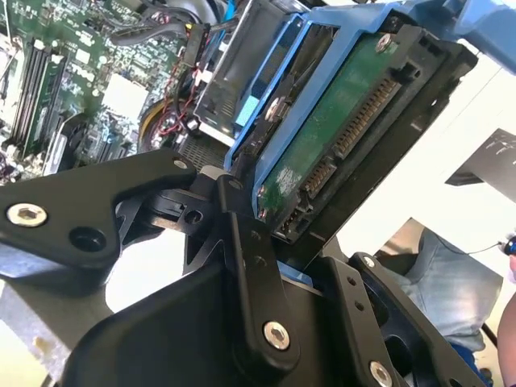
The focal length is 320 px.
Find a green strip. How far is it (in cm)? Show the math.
Position in the image: (364, 64)
Edge pixels: (267, 211), (375, 50)
Apparent size = √((375 - 267)² + (211 - 50)²) = 194 px
Actual size ≈ 6.4 cm
Distance = focal length · actual size / apparent size = 320 · 6.4 / 194 = 10.6 cm
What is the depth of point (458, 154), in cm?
47.2
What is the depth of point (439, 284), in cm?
88.8
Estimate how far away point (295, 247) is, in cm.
10.9
